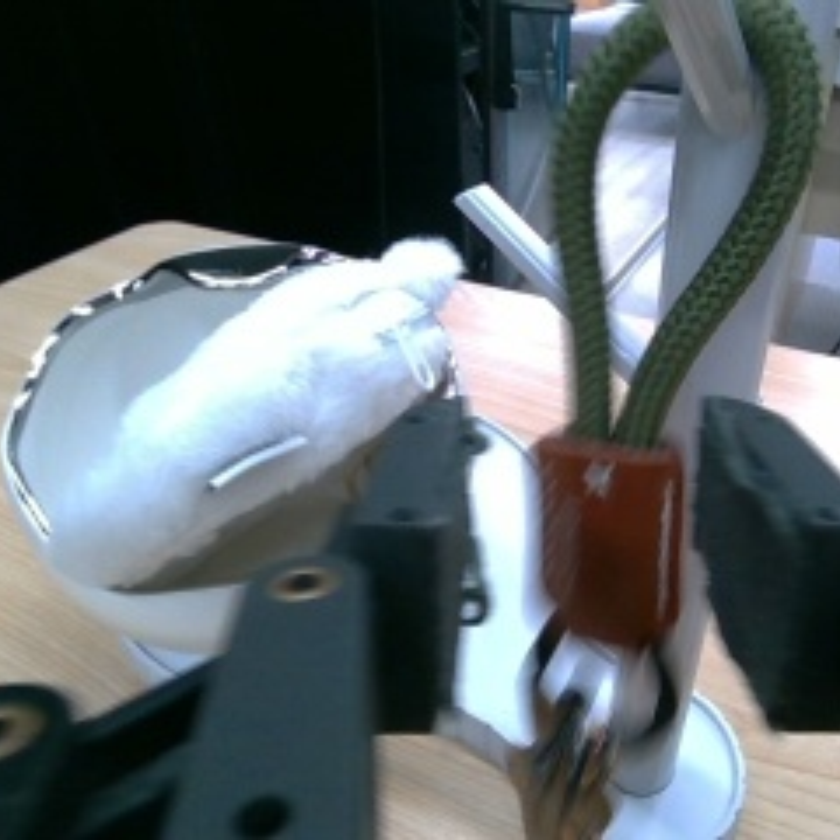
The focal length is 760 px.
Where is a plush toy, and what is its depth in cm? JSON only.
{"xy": [295, 383], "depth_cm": 17.5}
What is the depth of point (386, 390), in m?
0.191
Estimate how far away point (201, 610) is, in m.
0.194
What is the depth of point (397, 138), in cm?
131.7
